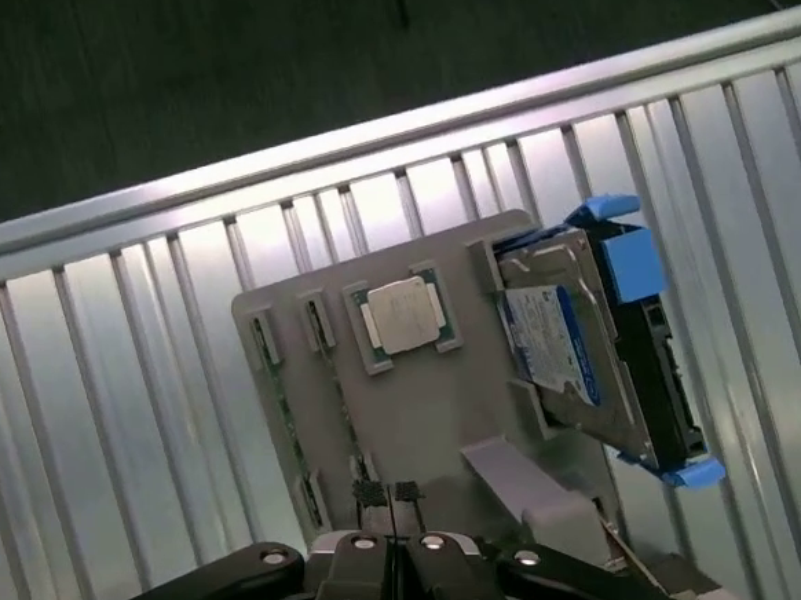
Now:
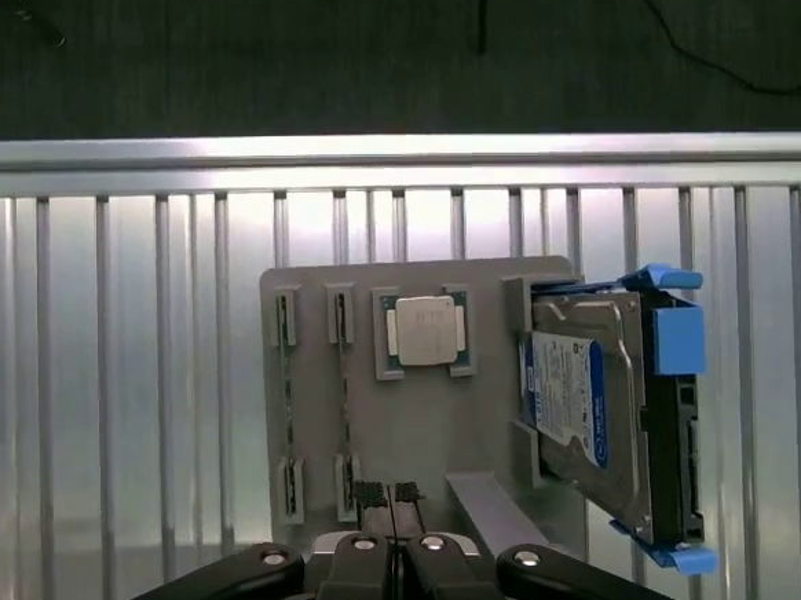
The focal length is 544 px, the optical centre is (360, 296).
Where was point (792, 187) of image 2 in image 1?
[723, 84]
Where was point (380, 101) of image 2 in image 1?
[320, 99]
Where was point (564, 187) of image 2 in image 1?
[503, 141]
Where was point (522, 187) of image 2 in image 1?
[462, 152]
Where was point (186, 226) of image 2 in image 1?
[146, 274]
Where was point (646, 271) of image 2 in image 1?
[585, 207]
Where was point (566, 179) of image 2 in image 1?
[503, 133]
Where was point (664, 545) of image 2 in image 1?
[671, 465]
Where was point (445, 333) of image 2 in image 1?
[422, 313]
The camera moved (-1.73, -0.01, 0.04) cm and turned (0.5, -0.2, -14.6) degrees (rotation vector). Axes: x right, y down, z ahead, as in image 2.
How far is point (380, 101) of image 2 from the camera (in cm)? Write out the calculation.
In image 1: (320, 99)
Lens distortion: small
Without the rotation = (320, 99) rotated by (-0.5, 0.2, 14.6) degrees = (372, 101)
Parallax in x = 372 − 380 = -8 px, too small to triangulate
Estimated depth ≈ 122.2 cm
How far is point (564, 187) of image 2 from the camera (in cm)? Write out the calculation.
In image 1: (503, 141)
Lens distortion: small
Without the rotation = (503, 141) rotated by (-0.5, 0.2, 14.6) degrees = (539, 187)
Parallax in x = 539 − 564 = -25 px
Pixels from centre = 539 − 360 = 179 px
Depth = (focal length × move right − pixels from centre × move ahead) ÷ parallax = (544 × (-1.73) − 179 × 0.04) ÷ (-25) = (-941.12 − 7.16) ÷ (-25) = -948.28 ÷ (-25) = 37.9 cm
